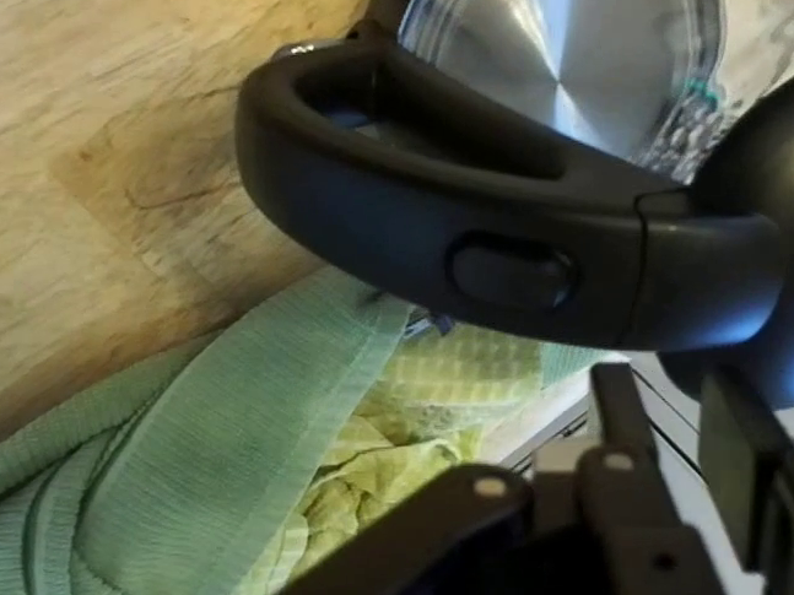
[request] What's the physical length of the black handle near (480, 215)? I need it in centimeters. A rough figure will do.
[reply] 15 centimeters
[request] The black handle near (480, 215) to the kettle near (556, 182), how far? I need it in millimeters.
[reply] 26 millimeters
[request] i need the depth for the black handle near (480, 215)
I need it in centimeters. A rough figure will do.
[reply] 21 centimeters
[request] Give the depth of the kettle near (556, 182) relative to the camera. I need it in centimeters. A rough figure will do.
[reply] 23 centimeters
